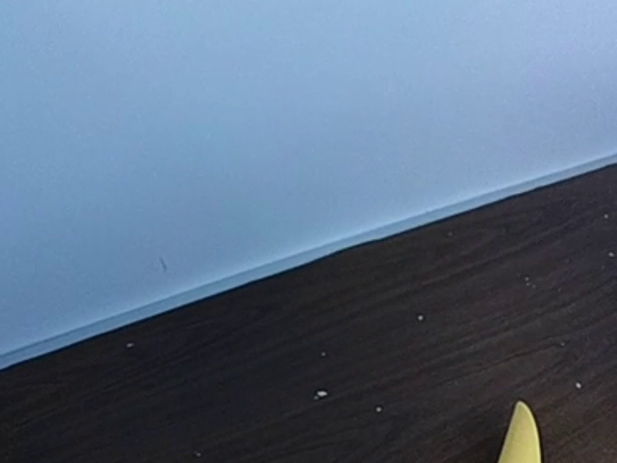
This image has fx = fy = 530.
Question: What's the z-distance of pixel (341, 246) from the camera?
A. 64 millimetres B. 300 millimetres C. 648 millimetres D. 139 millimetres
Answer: C

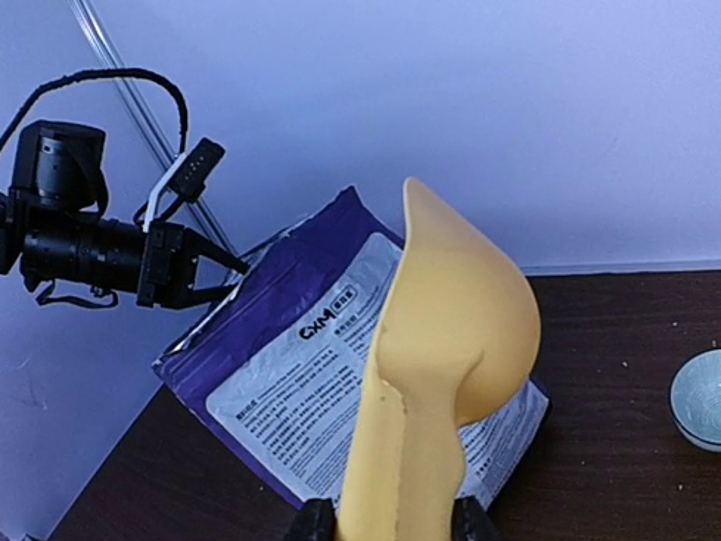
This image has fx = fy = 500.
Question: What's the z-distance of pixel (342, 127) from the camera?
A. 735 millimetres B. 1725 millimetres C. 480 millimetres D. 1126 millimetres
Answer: A

